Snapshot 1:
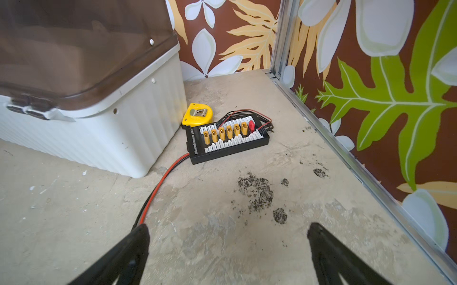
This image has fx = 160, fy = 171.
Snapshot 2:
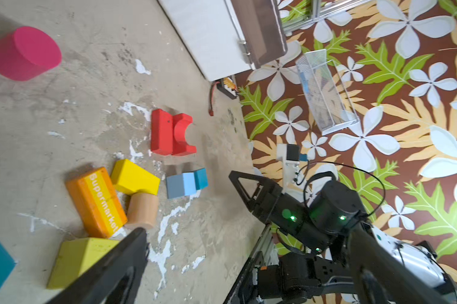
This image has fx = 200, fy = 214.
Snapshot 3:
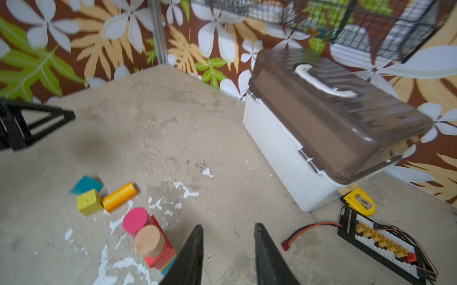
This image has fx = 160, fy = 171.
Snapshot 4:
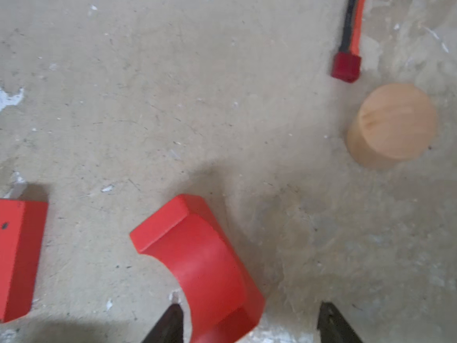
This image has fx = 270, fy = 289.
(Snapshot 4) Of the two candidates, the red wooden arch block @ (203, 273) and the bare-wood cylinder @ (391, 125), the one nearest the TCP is the red wooden arch block.
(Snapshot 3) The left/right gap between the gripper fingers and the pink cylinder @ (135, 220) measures 11.5 cm left.
